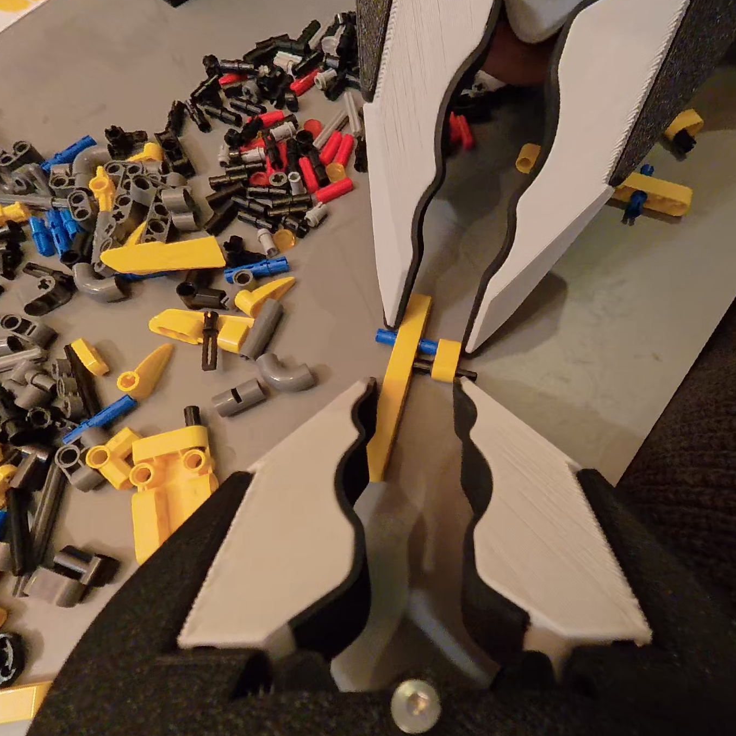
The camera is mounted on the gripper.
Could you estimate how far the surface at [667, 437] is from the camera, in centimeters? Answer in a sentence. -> The distance between the lens and the surface at [667, 437] is 13 cm.
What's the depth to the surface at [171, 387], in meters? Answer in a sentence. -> The camera sees the surface at [171, 387] at a depth of 0.17 m.
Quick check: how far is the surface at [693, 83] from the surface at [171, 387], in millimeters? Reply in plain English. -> Straight-line distance, the surface at [693, 83] to the surface at [171, 387]: 178 mm.
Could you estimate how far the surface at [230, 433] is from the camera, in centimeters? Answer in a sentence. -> The depth of the surface at [230, 433] is 16 cm.
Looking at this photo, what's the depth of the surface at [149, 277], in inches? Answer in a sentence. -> Looking through the camera, the surface at [149, 277] is about 7 in away.
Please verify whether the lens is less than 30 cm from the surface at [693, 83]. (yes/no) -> Yes
